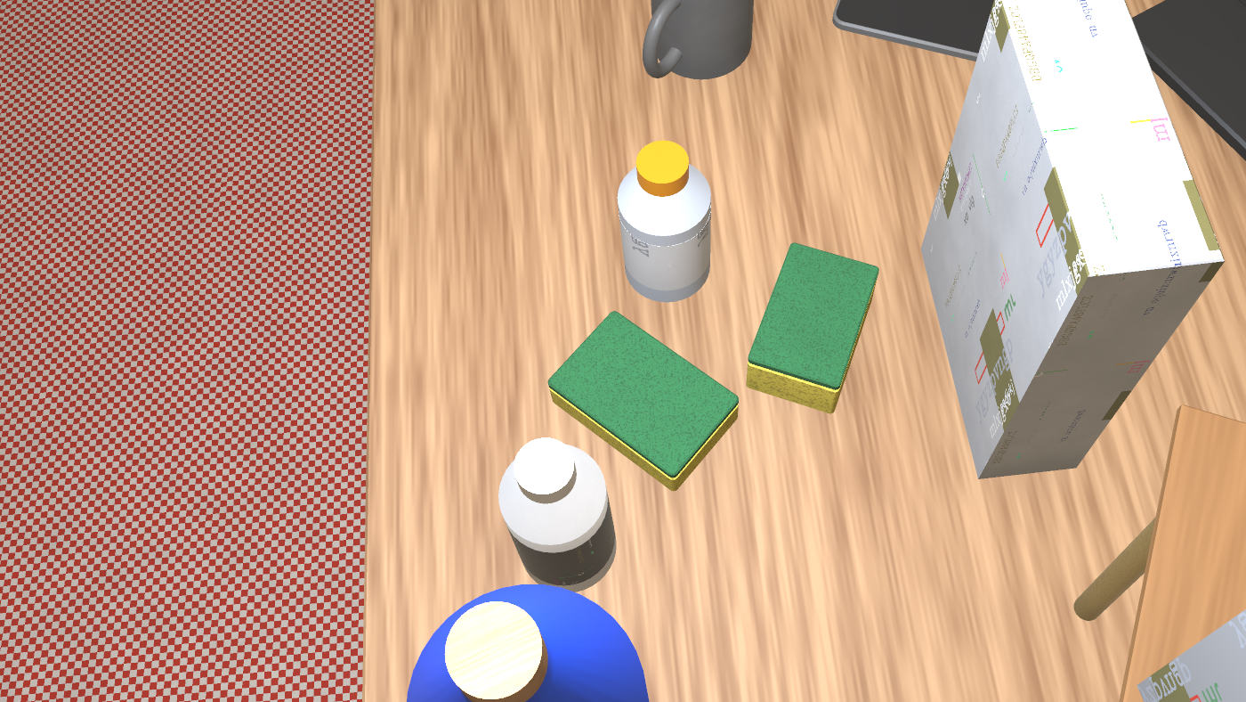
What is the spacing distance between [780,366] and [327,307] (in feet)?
4.112

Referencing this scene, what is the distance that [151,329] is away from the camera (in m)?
1.847

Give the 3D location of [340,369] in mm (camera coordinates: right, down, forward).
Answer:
(-413, 27, 1797)

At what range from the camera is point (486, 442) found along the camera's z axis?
0.748 m

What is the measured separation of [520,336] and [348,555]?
979 millimetres

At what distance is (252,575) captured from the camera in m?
1.660

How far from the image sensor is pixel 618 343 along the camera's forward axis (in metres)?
0.742

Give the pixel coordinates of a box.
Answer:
[1060, 233]

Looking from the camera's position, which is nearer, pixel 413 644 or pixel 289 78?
pixel 413 644

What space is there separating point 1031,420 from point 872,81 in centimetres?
31.0

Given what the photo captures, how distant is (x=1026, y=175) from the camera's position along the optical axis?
1.886 feet

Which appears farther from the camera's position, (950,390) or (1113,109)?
(950,390)

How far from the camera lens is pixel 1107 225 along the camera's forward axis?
0.524 metres

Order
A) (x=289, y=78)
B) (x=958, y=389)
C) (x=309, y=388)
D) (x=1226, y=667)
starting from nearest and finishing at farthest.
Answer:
(x=1226, y=667)
(x=958, y=389)
(x=309, y=388)
(x=289, y=78)

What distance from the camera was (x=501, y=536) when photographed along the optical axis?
0.720 metres

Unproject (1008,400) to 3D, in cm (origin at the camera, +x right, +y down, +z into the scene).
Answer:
(20.2, 2.6, 64.2)

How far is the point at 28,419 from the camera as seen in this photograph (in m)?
1.789

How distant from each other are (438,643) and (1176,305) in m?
0.351
